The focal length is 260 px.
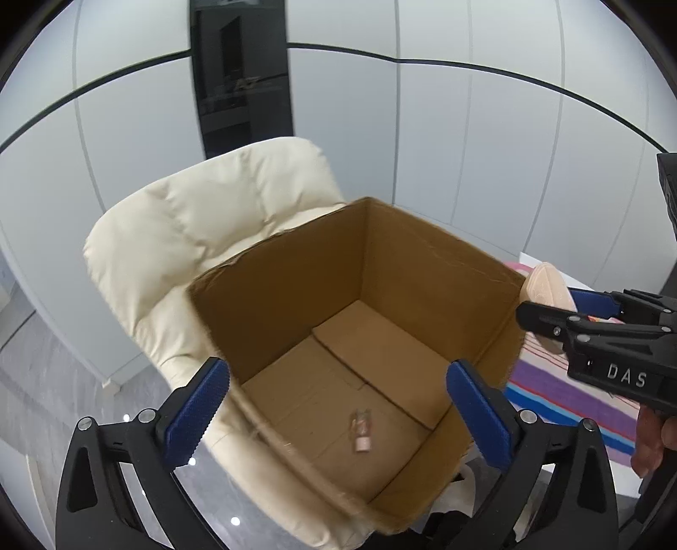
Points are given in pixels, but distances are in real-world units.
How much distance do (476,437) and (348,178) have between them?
1317 mm

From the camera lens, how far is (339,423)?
1.103 ft

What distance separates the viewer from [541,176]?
0.858 meters

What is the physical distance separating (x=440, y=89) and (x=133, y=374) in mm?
2000

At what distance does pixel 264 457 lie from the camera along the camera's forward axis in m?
0.219

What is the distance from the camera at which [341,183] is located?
4.029 ft

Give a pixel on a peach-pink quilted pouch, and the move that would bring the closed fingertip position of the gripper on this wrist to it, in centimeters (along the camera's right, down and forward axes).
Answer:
(546,288), offset (14.8, -3.4, 0.8)

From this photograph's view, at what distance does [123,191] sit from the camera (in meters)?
0.541

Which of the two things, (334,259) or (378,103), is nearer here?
(334,259)

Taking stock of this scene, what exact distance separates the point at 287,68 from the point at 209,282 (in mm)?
928

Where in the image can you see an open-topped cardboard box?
(339, 339)

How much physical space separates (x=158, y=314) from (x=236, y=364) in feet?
0.456

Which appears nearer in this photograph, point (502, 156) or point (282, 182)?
point (282, 182)

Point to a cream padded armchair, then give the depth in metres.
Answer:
(203, 220), 0.391 metres

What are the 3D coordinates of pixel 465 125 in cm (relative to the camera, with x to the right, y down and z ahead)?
(65.9, -82.4, 101.5)

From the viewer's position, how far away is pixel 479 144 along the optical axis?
40.19 inches

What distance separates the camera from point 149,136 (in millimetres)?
520

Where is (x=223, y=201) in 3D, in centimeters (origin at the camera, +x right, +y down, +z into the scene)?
(-19.9, -15.2, 41.2)

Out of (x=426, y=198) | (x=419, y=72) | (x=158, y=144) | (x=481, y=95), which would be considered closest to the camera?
(x=158, y=144)

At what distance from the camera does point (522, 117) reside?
769mm
